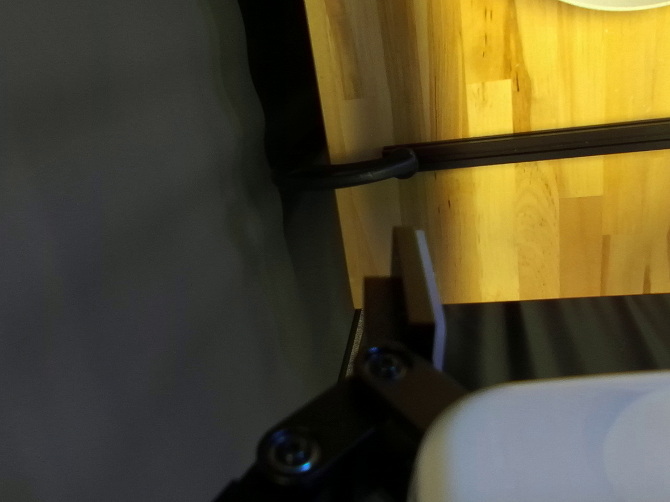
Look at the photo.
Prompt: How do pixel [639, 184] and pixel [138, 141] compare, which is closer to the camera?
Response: pixel [138, 141]

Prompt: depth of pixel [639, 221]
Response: 504mm

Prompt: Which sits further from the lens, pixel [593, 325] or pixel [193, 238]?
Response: pixel [593, 325]

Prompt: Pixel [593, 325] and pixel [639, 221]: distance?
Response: 109mm

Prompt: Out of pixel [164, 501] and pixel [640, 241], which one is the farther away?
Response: pixel [640, 241]

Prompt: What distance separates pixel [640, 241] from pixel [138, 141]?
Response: 415mm

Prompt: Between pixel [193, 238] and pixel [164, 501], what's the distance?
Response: 194mm

